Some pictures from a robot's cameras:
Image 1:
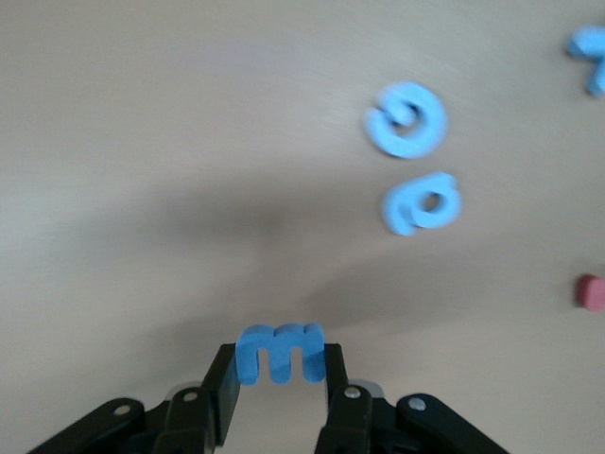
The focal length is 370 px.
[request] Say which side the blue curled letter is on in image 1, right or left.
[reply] Right.
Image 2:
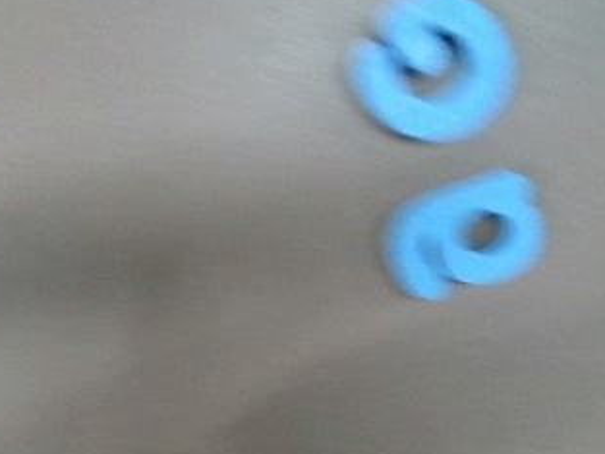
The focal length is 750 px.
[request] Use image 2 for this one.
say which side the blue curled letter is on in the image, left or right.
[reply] Right.
